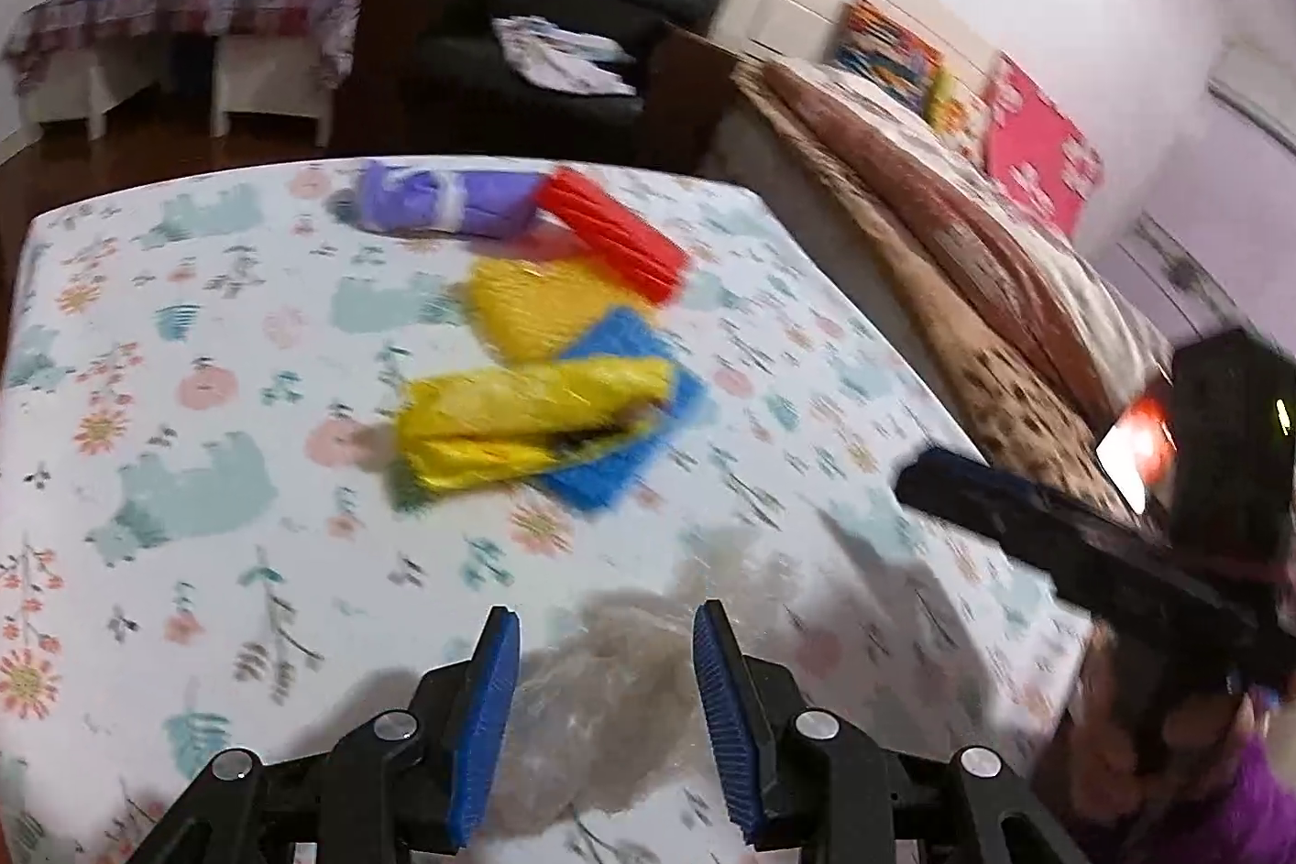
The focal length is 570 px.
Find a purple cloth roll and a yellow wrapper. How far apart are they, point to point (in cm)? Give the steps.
Purple cloth roll: at (483, 203), depth ~ 25.2 cm
Yellow wrapper: at (499, 422), depth ~ 17.1 cm
Offset across the image ~ 12.1 cm
Depth offset = 25.2 - 17.1 = 8.1 cm
Total distance = sqrt(offset across the image**2 + depth offset**2) = sqrt(12.1**2 + 8.1**2) = 14.6 cm
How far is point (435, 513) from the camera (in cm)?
17.1
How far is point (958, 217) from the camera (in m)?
0.533
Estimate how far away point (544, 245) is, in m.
0.281
